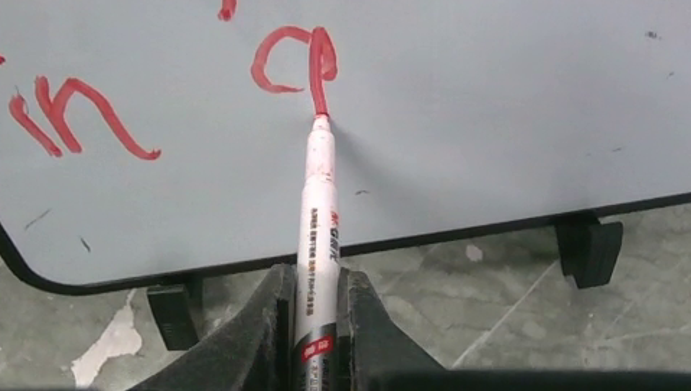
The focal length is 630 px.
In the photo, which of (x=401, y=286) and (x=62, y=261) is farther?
(x=401, y=286)

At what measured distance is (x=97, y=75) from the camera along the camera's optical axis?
0.552ft

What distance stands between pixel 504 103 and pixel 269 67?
0.07m

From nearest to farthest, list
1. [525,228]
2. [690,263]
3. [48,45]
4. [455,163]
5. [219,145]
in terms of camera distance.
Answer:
[48,45] → [219,145] → [455,163] → [525,228] → [690,263]

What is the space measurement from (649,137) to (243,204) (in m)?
0.14

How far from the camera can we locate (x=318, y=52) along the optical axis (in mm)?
175

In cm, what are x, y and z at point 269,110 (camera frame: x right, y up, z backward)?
(-2.3, 2.5, -18.6)

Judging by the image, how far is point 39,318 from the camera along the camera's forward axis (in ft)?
0.80

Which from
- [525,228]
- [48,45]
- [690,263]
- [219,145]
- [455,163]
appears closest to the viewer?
[48,45]

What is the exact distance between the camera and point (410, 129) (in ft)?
0.65

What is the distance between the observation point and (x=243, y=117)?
7.33 inches

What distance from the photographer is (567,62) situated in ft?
0.61

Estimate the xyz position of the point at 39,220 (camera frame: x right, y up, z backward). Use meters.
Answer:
(-0.097, -0.008, -0.199)

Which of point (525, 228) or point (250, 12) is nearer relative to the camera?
point (250, 12)

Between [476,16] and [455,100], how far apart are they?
2.8 cm

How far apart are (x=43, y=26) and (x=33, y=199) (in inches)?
2.38

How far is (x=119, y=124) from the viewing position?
0.18 m

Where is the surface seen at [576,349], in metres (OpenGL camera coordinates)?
(0.094, -0.063, -0.253)

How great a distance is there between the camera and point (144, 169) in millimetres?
193

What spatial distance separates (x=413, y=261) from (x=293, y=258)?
2.08 inches

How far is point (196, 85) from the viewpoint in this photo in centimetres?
17.6

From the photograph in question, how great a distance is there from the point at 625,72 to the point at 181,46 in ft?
0.43
